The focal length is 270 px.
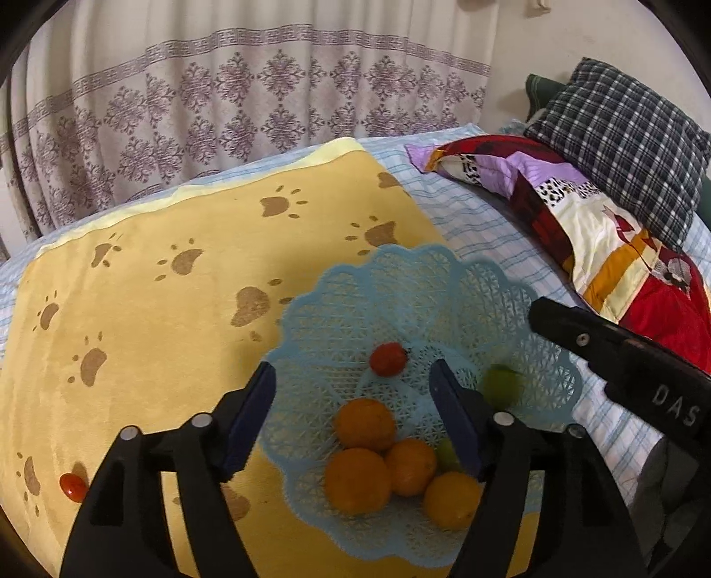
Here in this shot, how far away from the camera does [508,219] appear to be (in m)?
0.35

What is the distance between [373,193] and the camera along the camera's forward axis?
34.3cm

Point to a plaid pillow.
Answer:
[622, 133]

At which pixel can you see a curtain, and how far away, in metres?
[222, 110], 0.495 metres

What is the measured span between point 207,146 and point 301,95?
0.28 metres

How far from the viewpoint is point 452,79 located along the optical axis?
0.72 m

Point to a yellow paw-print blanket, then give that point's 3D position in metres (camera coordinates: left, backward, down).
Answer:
(155,311), at (0.196, -0.221, 0.018)

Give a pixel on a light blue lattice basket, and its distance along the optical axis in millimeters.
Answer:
(400,284), 209 millimeters

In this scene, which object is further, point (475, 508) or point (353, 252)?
point (353, 252)

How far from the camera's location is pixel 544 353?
16.7 centimetres

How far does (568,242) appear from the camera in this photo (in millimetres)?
248

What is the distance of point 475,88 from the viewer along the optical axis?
71.3 centimetres

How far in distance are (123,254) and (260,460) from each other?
0.30 metres

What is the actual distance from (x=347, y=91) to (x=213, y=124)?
1.227 feet

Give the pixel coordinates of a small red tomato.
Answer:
[73,487]

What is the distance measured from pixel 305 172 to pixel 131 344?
319 mm

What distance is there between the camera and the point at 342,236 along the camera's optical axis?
0.30m

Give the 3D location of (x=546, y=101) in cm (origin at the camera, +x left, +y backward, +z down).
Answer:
(-55.0, -47.7, -54.6)

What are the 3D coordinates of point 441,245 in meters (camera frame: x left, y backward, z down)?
(-0.067, -0.199, -0.037)

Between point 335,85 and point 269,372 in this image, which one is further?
point 335,85

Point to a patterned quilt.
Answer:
(600,236)

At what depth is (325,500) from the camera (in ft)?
0.39

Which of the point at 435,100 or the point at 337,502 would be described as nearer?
the point at 337,502
